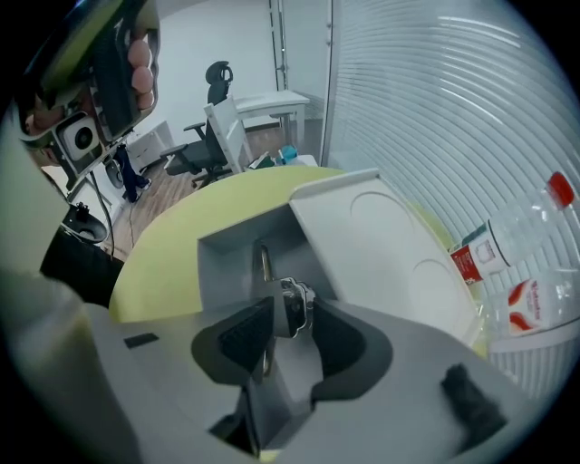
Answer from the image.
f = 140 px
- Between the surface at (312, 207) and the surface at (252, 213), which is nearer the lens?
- The surface at (312, 207).
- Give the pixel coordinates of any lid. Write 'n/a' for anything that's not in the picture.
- (381, 246)
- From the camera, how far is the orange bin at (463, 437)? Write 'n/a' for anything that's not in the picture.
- n/a
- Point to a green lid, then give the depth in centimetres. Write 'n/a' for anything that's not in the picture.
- n/a
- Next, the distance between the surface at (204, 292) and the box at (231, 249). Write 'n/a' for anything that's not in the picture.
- 7.4 centimeters.
